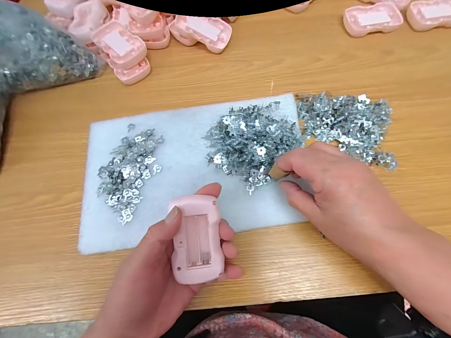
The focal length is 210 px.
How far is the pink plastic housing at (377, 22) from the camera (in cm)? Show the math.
Edge pixels: (343, 24), (401, 14)
Real span ≈ 10.2 cm
Span in pixels = sqrt((401 - 343)^2 + (24 - 14)^2) = 59 px
Depth = focal length * real span / span in pixels = 210 * 10.2 / 59 = 36.3 cm
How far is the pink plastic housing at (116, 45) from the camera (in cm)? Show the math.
Edge pixels: (104, 24), (137, 64)
Real span ≈ 8.3 cm
Span in pixels = sqrt((137 - 104)^2 + (64 - 24)^2) = 52 px
Depth = focal length * real span / span in pixels = 210 * 8.3 / 52 = 33.5 cm
